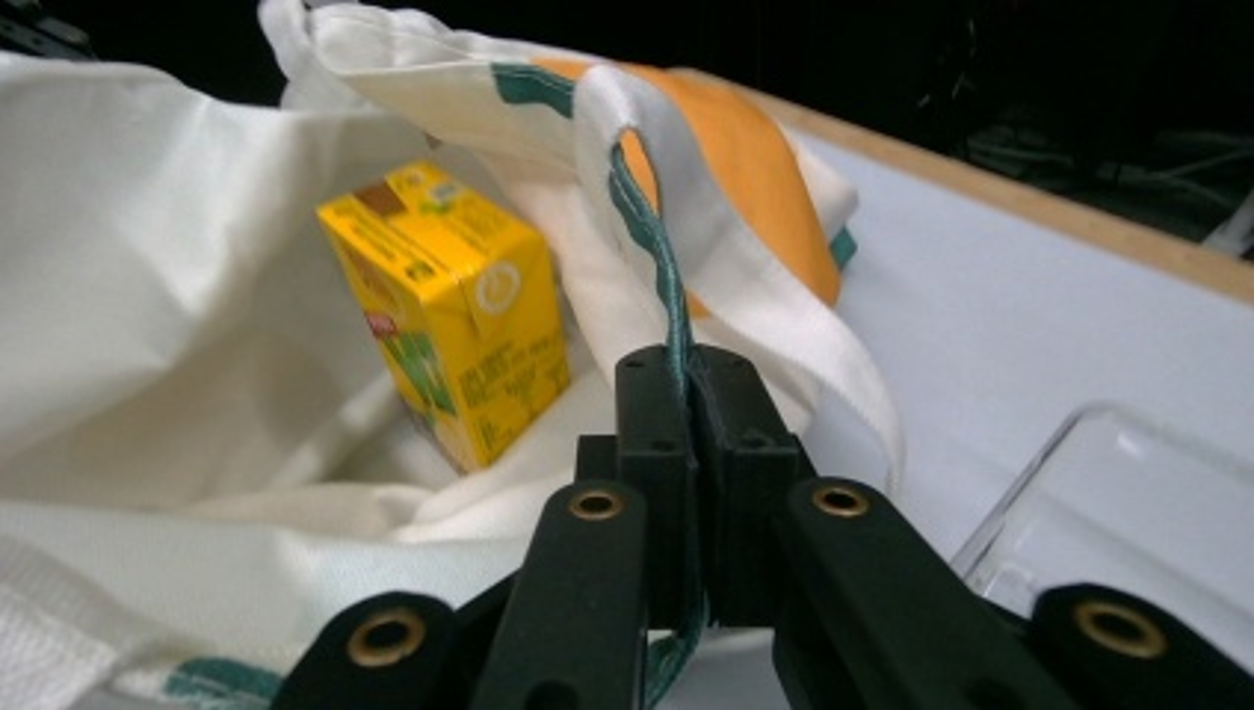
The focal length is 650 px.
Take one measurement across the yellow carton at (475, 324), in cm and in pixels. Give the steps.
True size: about 9.2 cm
Endpoints: (403, 169), (525, 429)
Size in pixels = sqrt((525 - 403)^2 + (429 - 169)^2) = 287 px
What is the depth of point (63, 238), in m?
0.173
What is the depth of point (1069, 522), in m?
0.219
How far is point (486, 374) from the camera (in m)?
0.192
